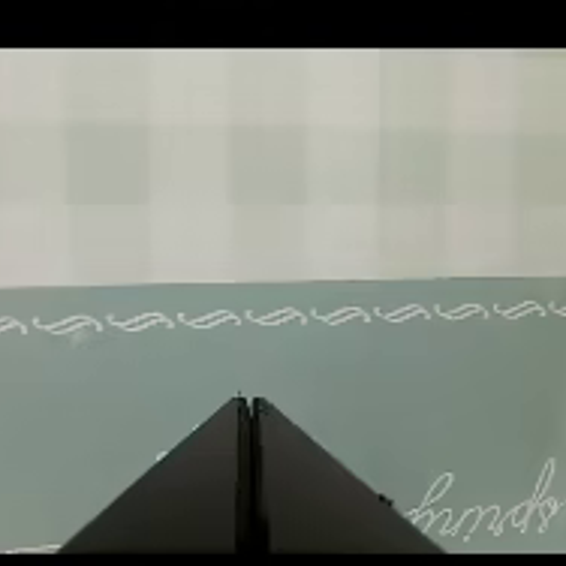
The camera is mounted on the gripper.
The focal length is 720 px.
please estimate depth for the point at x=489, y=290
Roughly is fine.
About 41 centimetres

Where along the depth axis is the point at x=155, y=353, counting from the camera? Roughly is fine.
About 36 centimetres

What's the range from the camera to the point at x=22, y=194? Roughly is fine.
About 34 centimetres

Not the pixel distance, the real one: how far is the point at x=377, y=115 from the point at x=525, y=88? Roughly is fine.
About 9 centimetres

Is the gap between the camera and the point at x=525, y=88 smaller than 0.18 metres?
Nope

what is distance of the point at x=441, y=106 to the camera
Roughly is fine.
About 39 centimetres

